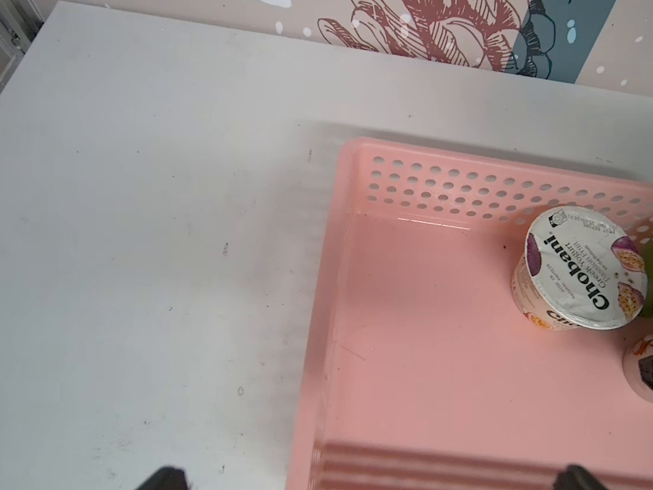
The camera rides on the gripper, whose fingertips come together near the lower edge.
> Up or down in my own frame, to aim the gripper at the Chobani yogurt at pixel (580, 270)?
down
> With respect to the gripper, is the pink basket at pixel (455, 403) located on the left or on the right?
right
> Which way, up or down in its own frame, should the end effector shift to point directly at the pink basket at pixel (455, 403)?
down
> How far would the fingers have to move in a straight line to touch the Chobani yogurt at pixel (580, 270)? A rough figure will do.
26 cm
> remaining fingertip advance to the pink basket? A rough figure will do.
16 cm
